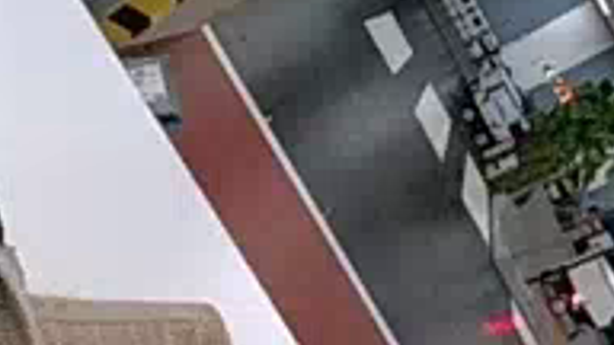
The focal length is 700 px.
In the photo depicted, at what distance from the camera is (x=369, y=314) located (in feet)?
10.366

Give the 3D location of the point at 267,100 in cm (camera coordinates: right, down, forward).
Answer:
(-20.1, -33.4, 335.0)

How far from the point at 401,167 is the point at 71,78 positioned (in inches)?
186.56

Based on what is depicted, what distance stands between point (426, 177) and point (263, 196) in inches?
126.76

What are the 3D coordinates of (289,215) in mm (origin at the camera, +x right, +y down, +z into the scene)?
(-81, 184, 2892)

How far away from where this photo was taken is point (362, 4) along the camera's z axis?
701.5 centimetres

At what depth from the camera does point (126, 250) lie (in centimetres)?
42.2

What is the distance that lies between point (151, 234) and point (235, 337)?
0.096 meters

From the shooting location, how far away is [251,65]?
11.164ft

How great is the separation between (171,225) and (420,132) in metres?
6.101

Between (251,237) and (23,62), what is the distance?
82.31 inches

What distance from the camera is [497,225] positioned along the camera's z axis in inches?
296.46

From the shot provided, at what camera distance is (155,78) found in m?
2.093

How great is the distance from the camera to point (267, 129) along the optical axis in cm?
315.3

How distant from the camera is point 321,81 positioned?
436.7 centimetres

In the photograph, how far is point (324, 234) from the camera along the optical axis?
3161mm

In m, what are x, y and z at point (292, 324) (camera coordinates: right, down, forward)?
(-0.056, 0.544, 2.442)

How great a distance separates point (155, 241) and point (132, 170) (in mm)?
53
